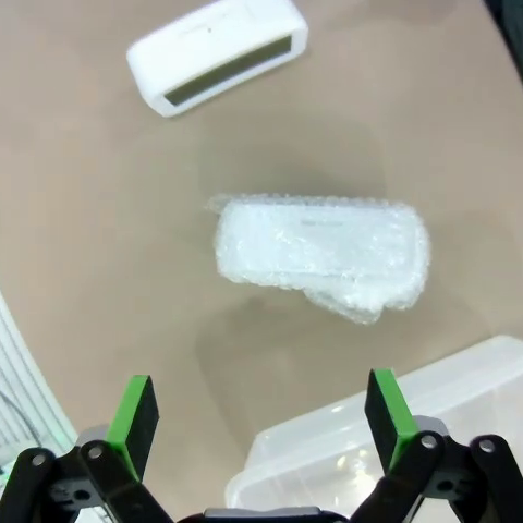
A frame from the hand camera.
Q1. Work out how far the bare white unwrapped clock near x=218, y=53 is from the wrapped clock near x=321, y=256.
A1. Looks like 16.3 cm.

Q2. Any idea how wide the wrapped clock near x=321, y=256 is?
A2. About 7.8 cm, judging by the image.

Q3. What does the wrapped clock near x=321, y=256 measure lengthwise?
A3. That's around 15.4 cm.

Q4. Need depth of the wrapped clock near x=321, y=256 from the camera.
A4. It's 26.8 cm away.

